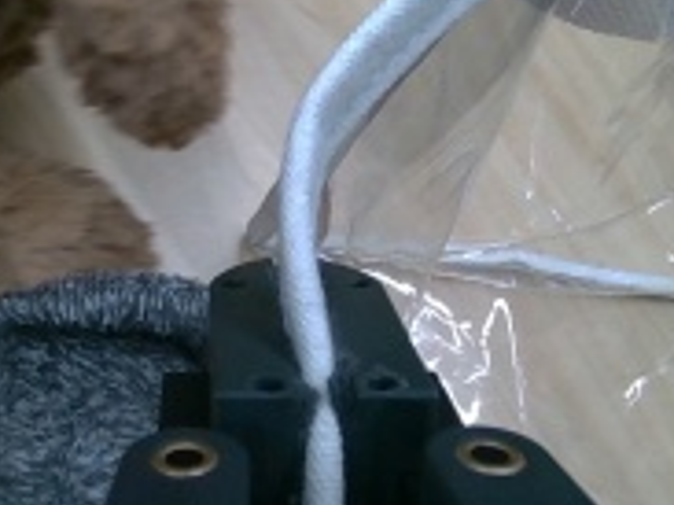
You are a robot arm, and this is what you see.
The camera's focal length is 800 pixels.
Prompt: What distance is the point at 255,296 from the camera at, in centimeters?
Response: 11.2 cm

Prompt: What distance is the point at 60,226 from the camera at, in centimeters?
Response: 21.7 cm

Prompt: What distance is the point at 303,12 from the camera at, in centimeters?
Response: 38.1 cm

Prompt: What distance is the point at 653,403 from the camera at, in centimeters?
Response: 32.5 cm

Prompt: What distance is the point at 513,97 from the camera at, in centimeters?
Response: 38.8 cm

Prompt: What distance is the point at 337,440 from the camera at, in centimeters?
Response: 8.3 cm

